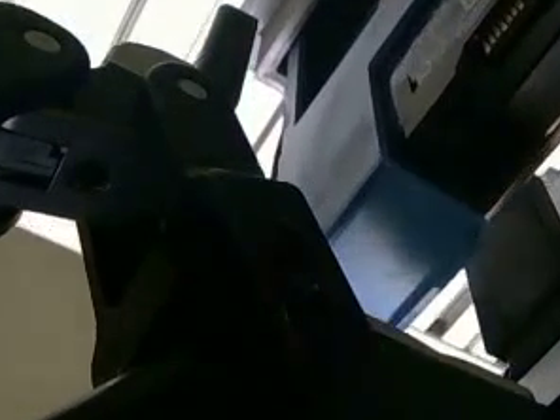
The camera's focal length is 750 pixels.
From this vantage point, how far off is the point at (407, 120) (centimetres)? 11.5 centimetres
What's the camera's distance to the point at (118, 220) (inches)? 4.1 inches
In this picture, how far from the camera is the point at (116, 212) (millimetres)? 105 millimetres
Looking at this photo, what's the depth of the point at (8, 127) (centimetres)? 9.3 centimetres
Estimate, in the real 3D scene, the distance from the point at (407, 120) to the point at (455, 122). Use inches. 0.3 inches
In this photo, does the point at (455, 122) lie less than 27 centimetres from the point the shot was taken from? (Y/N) Y
